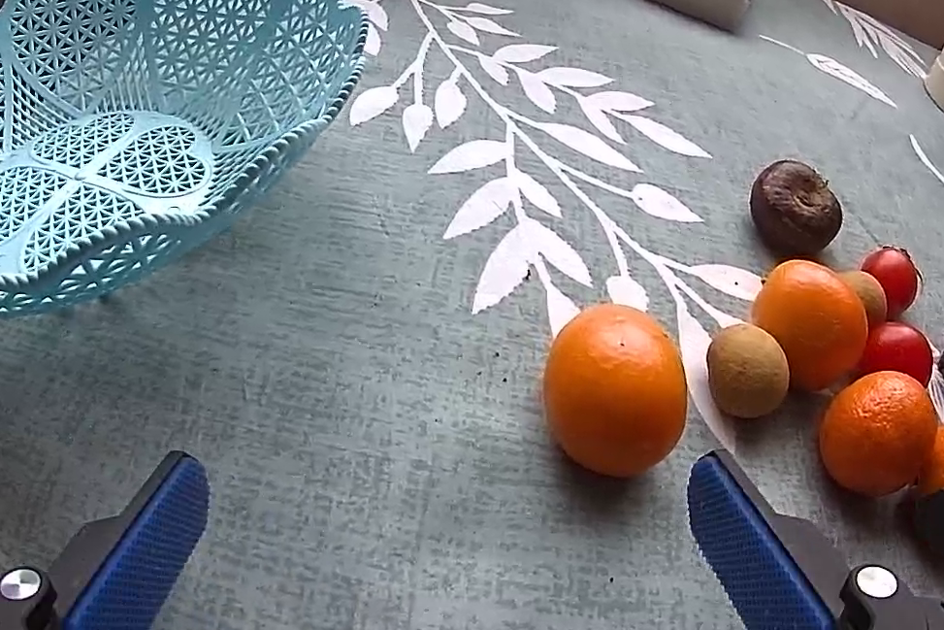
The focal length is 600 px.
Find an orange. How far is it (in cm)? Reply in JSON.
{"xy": [612, 371], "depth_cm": 13.2}
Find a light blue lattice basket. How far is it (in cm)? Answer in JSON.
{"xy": [30, 155], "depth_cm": 20.1}
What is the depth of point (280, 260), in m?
0.189
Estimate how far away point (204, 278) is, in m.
0.179
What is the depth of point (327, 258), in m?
0.191
